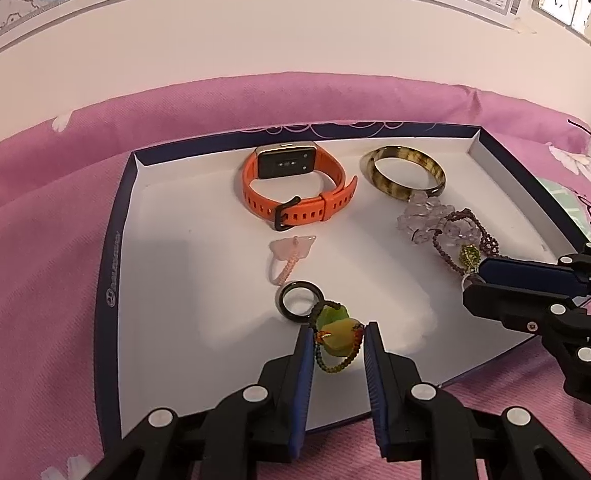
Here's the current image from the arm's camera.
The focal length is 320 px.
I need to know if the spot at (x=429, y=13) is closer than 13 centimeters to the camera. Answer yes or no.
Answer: no
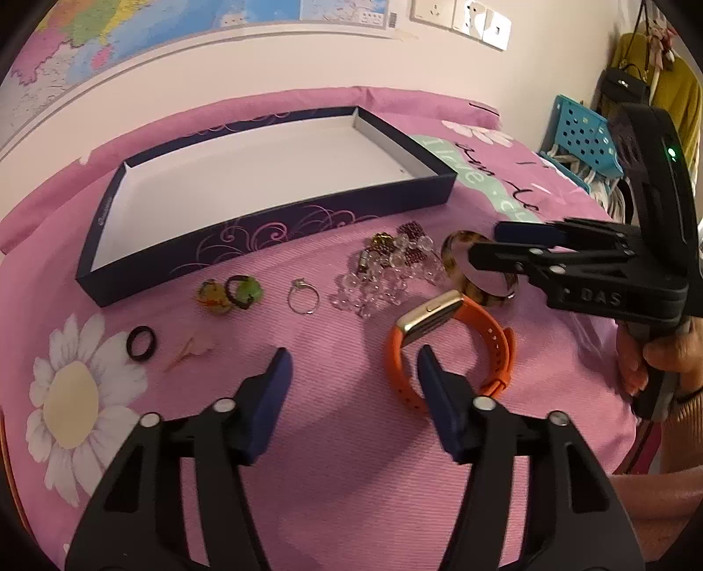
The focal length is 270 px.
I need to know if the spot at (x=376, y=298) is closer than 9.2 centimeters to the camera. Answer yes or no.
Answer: no
